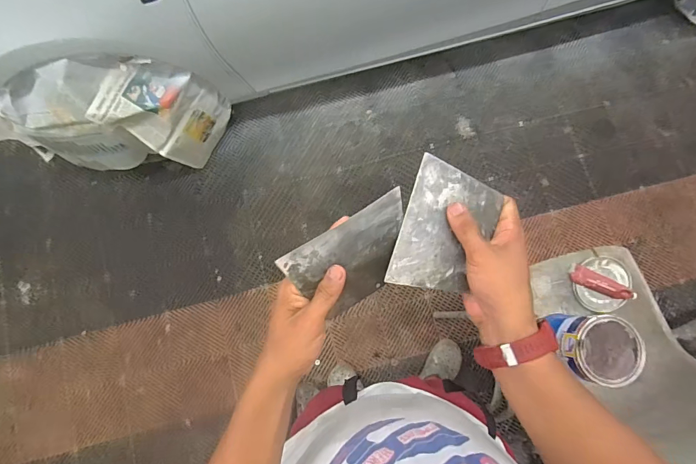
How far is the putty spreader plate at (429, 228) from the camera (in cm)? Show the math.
Endpoints: (462, 171), (425, 290)
Real size ≈ 13.4 cm
Apparent size = √((462 − 425)² + (290 − 171)²) = 125 px
Focal length ≈ 390 px
Distance from the camera = focal length × real size ÷ apparent size = 390 × 13.4 ÷ 125 = 41.8 cm
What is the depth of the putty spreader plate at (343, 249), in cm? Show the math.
Endpoints: (276, 266), (400, 191)
Real size ≈ 15.2 cm
Apparent size = √((400 − 276)² + (266 − 191)²) = 145 px
Distance from the camera = focal length × real size ÷ apparent size = 390 × 15.2 ÷ 145 = 40.9 cm
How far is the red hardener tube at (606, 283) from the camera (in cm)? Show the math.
Endpoints: (571, 271), (634, 298)
Real size ≈ 18.7 cm
Apparent size = √((634 − 571)² + (298 − 271)²) = 69 px
Distance from the camera = focal length × real size ÷ apparent size = 390 × 18.7 ÷ 69 = 105.7 cm
